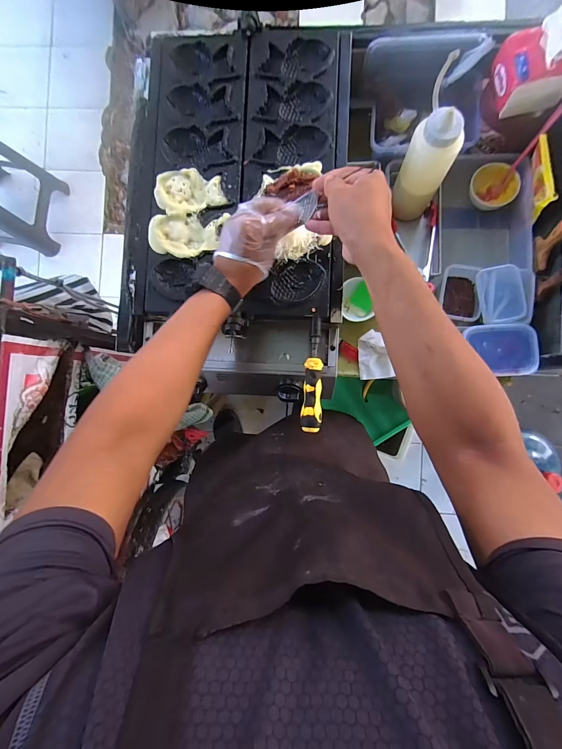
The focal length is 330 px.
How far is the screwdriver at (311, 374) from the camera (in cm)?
54.6
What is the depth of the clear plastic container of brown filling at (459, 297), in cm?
65.7
